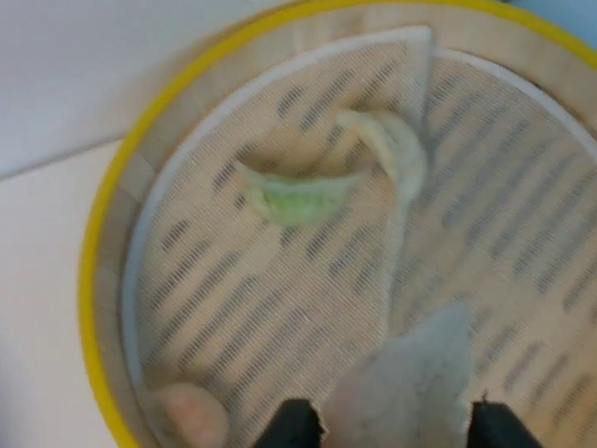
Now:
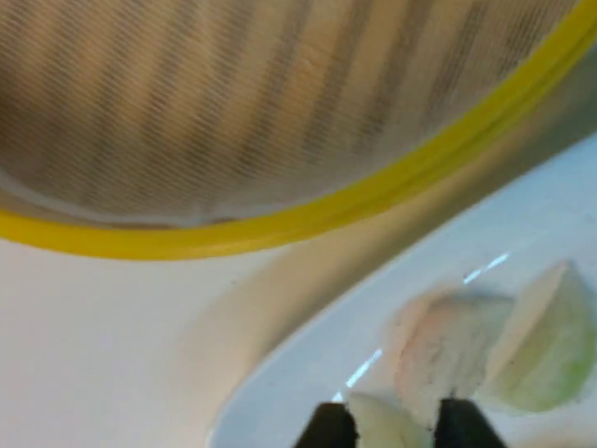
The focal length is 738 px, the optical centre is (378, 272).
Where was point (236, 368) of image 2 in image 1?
out of view
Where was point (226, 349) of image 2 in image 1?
out of view
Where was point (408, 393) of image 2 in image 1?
out of view
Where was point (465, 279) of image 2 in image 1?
out of view
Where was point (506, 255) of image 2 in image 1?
out of view
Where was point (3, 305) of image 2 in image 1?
out of view
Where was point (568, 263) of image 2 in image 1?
out of view
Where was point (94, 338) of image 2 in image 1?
out of view
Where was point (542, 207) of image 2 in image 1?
out of view
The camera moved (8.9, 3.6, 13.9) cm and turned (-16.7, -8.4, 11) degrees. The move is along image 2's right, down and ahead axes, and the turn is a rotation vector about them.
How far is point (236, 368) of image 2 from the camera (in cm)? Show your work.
In image 1: out of view, so can't triangulate
Depth: about 23.1 cm
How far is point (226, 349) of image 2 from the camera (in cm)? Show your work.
In image 1: out of view, so can't triangulate
Depth: about 23.0 cm
